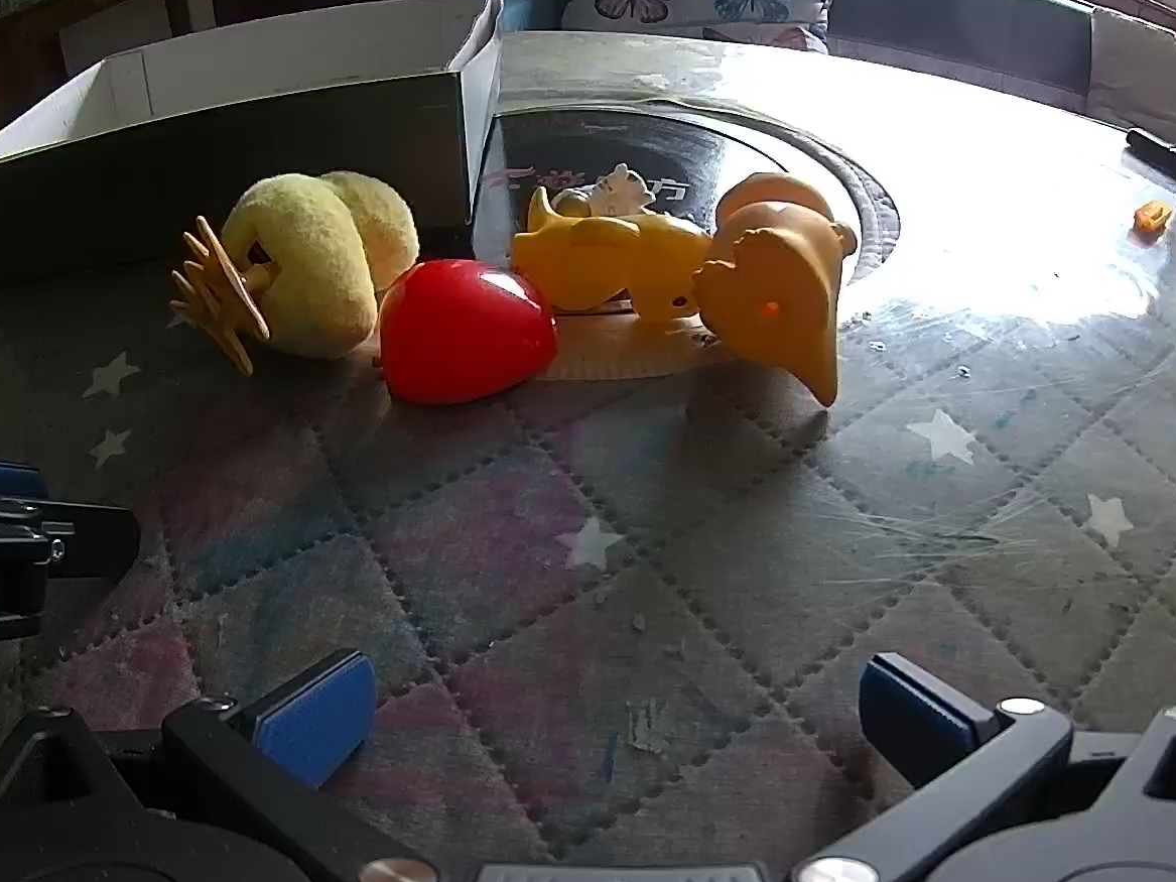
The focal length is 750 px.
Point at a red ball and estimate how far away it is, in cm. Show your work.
Location: (468, 328)
Edge pixels: (380, 331), (555, 331)
Apparent span = 555 - 380 = 175 px
Physical span ≈ 5.3 cm
Distance from the camera = focal length · physical span / apparent span = 750 · 5.3 / 175 = 22.7 cm
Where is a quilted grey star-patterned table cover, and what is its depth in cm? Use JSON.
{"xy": [1089, 483], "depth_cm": 20.3}
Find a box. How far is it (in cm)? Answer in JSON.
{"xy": [154, 137], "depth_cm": 24.3}
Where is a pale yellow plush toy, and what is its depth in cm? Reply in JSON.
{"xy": [300, 264], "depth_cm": 20.7}
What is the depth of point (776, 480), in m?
0.202
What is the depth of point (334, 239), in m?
0.213
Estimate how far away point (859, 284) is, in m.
0.277
